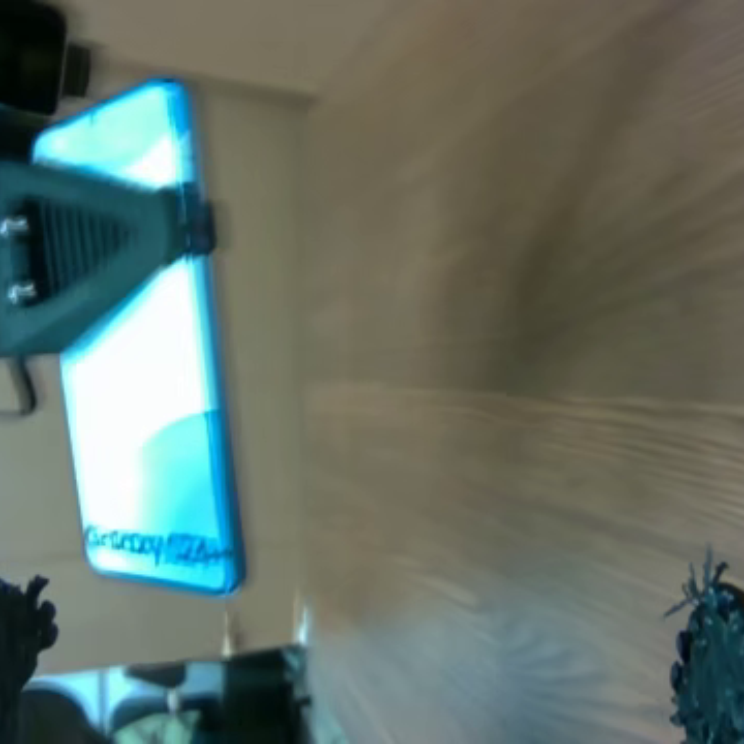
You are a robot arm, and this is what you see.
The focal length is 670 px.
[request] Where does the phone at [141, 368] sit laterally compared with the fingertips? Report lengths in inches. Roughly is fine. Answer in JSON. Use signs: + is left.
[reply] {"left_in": 3}
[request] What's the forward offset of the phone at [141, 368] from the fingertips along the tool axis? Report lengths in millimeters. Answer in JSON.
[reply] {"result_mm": 119}
